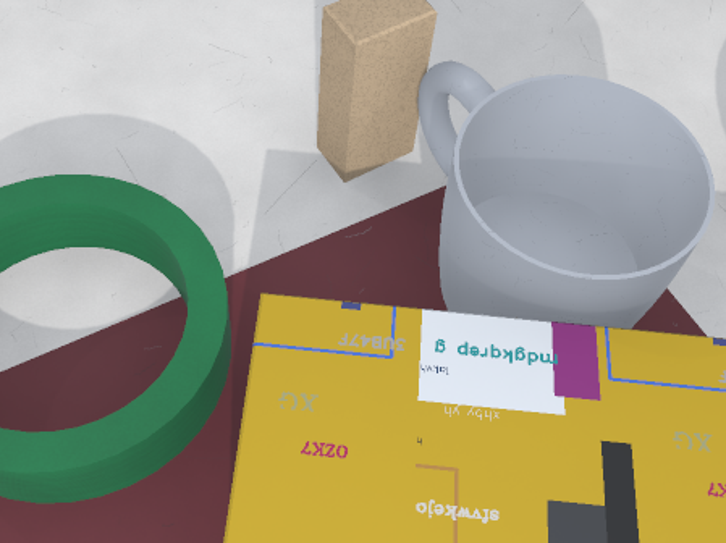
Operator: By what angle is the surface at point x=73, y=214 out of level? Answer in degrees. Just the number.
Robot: 90
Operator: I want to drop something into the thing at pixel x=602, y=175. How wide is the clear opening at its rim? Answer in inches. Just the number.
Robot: 2.7
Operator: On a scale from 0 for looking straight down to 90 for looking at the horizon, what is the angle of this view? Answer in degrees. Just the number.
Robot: 33
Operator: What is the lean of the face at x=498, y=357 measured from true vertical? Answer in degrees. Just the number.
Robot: 90
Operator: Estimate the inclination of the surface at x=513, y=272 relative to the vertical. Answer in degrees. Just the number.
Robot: 1
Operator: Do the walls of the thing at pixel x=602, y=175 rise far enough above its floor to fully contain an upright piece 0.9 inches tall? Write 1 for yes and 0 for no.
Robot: 1
